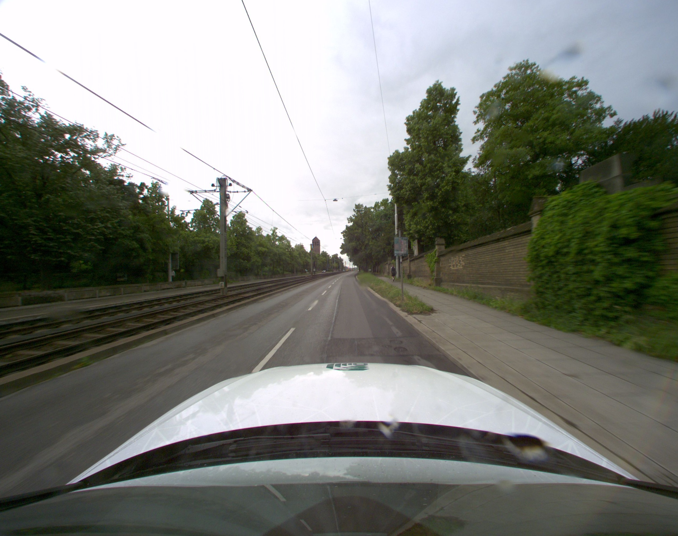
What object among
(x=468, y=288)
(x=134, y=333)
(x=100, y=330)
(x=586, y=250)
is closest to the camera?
(x=586, y=250)

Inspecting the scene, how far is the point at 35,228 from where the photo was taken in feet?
56.3

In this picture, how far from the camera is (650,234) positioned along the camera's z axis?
163 inches

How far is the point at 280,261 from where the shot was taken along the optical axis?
6787 centimetres

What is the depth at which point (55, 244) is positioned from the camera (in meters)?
18.2

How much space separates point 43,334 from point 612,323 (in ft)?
42.6

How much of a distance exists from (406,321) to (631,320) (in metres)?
4.28

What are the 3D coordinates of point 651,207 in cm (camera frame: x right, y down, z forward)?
(493, -94, 407)

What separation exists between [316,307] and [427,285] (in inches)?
359

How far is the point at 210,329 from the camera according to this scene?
7048 mm

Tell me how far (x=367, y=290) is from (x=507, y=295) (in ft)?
37.5

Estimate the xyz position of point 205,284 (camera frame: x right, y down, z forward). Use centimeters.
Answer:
(-1879, 236, 3449)

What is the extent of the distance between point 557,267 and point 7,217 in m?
28.7

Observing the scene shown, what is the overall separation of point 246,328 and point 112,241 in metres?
22.1

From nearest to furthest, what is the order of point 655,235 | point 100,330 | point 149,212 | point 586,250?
point 655,235 < point 586,250 < point 100,330 < point 149,212

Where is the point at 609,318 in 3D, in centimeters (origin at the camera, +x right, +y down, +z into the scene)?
(491, 96, 468)

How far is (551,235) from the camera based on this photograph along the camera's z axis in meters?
5.84

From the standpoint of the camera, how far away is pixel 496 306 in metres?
7.87

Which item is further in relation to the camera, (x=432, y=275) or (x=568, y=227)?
(x=432, y=275)

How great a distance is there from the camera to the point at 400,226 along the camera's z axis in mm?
30599

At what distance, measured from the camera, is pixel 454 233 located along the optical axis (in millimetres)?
19513

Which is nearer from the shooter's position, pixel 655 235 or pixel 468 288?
pixel 655 235

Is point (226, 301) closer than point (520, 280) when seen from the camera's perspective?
No
